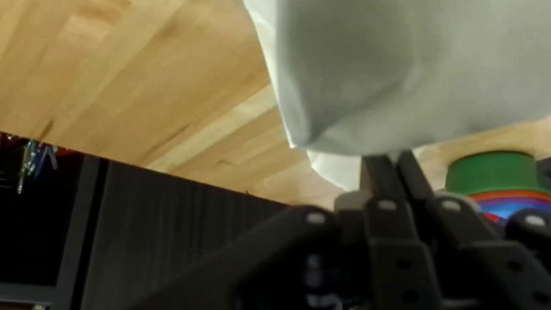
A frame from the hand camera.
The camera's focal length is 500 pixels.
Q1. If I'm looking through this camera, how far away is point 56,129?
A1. ~52.0 centimetres.

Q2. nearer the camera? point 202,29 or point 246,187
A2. Point 202,29.

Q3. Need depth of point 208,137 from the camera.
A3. ~52.7 centimetres.

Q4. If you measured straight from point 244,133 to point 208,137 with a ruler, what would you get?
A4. ~4.1 centimetres.

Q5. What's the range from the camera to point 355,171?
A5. ~17.6 centimetres.

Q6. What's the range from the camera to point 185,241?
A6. ~88.2 centimetres.

